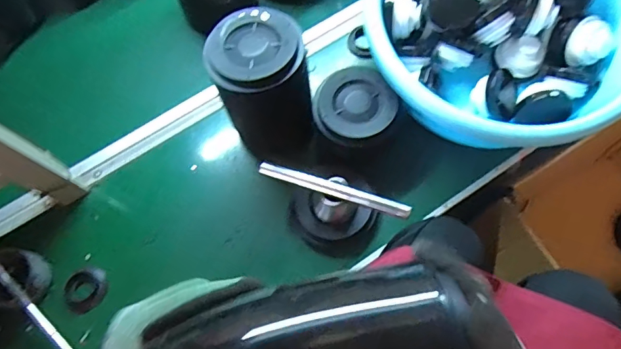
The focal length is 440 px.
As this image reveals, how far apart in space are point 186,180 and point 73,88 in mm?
215

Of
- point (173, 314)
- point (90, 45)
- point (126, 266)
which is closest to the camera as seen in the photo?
point (173, 314)

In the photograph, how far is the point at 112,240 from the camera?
1.909 feet

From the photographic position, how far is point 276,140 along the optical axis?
2.028 ft

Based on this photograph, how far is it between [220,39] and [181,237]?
26.7cm

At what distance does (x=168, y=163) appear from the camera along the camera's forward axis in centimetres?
61.9

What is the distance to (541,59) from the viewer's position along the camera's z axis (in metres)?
0.613

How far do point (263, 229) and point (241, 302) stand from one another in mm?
313

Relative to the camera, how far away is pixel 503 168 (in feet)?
2.030

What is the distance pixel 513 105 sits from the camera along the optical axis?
1.991ft

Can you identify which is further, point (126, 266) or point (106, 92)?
point (106, 92)

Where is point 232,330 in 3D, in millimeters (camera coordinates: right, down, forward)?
(-50, 101, 286)

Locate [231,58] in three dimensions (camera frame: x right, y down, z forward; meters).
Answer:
(-0.090, -0.132, 0.507)

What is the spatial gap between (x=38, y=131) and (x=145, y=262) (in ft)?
0.800

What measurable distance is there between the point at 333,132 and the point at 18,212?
0.400 meters

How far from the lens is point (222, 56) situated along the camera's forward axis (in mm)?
503

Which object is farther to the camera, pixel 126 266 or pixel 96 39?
pixel 96 39

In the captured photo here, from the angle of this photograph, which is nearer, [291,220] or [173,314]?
[173,314]

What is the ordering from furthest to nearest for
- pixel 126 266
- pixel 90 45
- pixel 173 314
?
pixel 90 45 → pixel 126 266 → pixel 173 314

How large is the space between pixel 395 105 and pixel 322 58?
0.164 metres

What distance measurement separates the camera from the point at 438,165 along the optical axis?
62.5cm

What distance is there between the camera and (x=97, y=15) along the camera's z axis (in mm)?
627

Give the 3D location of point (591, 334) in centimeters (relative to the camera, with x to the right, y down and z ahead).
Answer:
(29.5, 16.9, 45.8)
